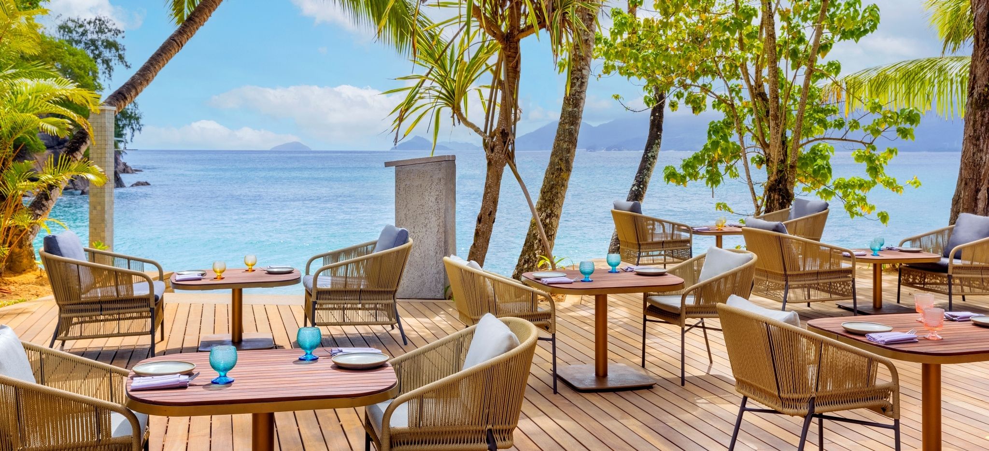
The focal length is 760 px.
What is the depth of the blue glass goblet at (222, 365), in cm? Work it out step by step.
Endpoints: (222, 345), (222, 384)
Physical size ≈ 11.9 cm
Size in pixels = 384 - 345 = 39 px
Depth = focal length × physical size / size in pixels = 760 × 11.9 / 39 = 231.9 cm
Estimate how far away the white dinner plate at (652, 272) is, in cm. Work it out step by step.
Endpoints: (634, 271), (666, 271)
Physical size ≈ 18.9 cm
Size in pixels = 666 - 634 = 32 px
Depth = focal length × physical size / size in pixels = 760 × 18.9 / 32 = 448.9 cm
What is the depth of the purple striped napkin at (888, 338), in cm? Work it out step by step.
Endpoints: (867, 339), (917, 336)
Physical size ≈ 18.0 cm
Size in pixels = √((917 - 867)² + (339 - 336)²) = 50 px
Depth = focal length × physical size / size in pixels = 760 × 18.0 / 50 = 273.6 cm
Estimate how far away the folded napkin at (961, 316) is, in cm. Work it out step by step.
Endpoints: (944, 314), (983, 314)
Physical size ≈ 16.6 cm
Size in pixels = 983 - 944 = 39 px
Depth = focal length × physical size / size in pixels = 760 × 16.6 / 39 = 323.5 cm
